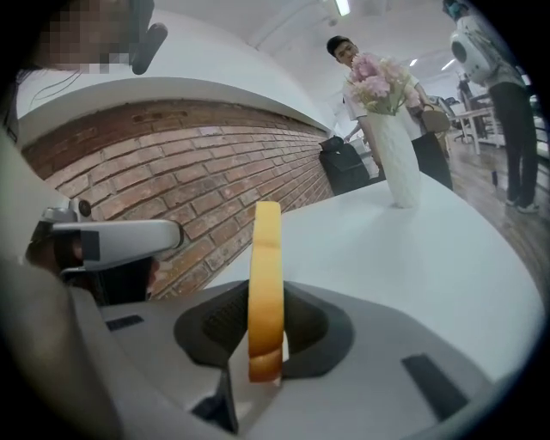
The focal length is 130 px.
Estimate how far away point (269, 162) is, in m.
0.687
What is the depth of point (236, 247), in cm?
44.7
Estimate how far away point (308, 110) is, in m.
1.240
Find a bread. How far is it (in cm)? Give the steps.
Position in the image: (265, 275)
Opposite edges: (248, 292), (284, 292)
Apparent span = 284 - 248 = 36 px
Physical span ~ 2.4 cm
Distance = focal length * physical span / apparent span = 130 * 2.4 / 36 = 8.7 cm
